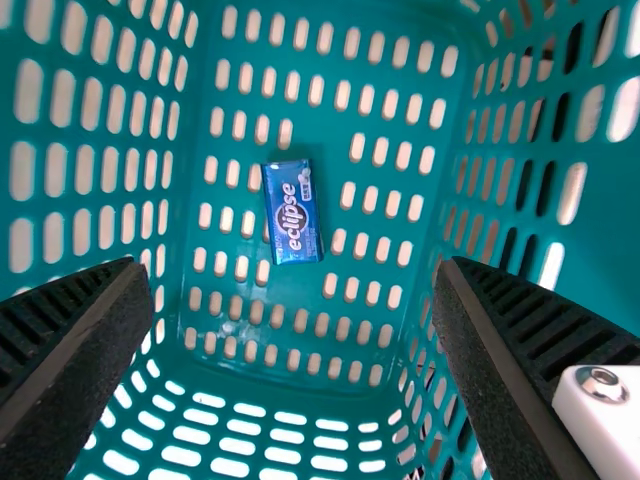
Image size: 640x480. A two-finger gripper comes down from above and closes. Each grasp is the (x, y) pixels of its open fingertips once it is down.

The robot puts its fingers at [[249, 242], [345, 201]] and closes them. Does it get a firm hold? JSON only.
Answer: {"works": true}

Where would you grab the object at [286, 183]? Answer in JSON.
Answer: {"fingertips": [[256, 214], [333, 206]]}

